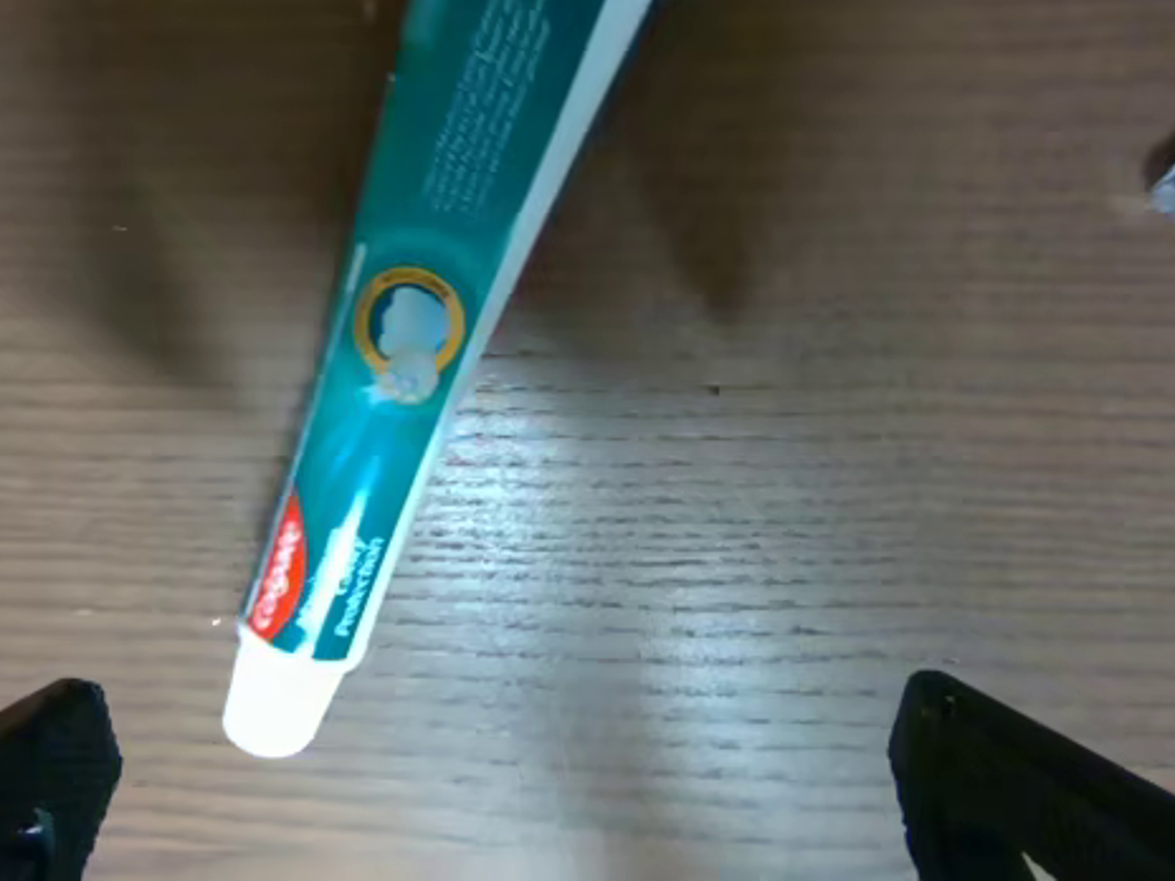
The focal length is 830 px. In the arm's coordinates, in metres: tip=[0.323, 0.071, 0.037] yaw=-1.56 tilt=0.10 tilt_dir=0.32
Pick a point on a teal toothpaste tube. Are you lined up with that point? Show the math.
Teal toothpaste tube: at (517, 34)
Spot straight below the gripper: (486, 521)
Offset right in the picture ≈ 0.003 m
Offset up in the picture ≈ 0.075 m
Picture right, in the arm's axes = (cos(yaw), sin(yaw)) = (cos(-1.56), sin(-1.56)) = (0.011, -1.000)
Picture up, in the arm's axes = (-sin(yaw), cos(yaw)) = (1.000, 0.011)
Move = offset right × picture right + offset up × picture up = 0.003 × (0.011, -1.000) + 0.075 × (1.000, 0.011) = (0.075, -0.002) m
Target = tip + move = (0.323, 0.071) + (0.075, -0.002) = (0.398, 0.069) m
Distance to move = √(0.075² + (-0.002)²) = 0.075 m
Lined up (within 0.02 m)? 0.075 ≥ 0.02, so no
